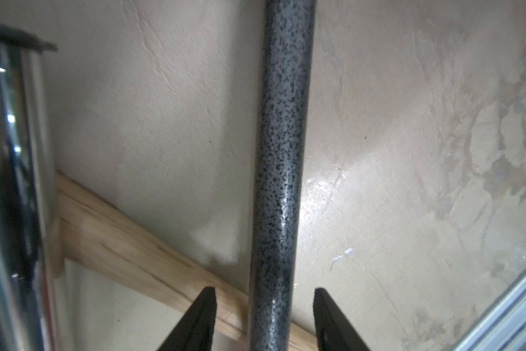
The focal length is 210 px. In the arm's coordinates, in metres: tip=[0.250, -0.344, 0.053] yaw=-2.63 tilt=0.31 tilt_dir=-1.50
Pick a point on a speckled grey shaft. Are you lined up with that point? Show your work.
Speckled grey shaft: pixel (290, 14)
Where the gripper would land: (265, 287)
Error right in the picture ≈ 0.012 m
Error up in the picture ≈ 0.115 m
Picture right, in the arm's axes = (cos(yaw), sin(yaw)) = (cos(-2.63), sin(-2.63)) = (-0.872, -0.490)
Picture up, in the arm's axes = (-sin(yaw), cos(yaw)) = (0.490, -0.872)
Move = error right · picture right + error up · picture up = 0.012 · (-0.872, -0.490) + 0.115 · (0.490, -0.872) = (0.046, -0.106) m
New position = tip + move = (0.250, -0.344) + (0.046, -0.106) = (0.296, -0.450) m
Distance to move = √(0.046² + (-0.106)²) = 0.116 m
Lined up (within 0.02 m)? 0.116 ≥ 0.02, so no
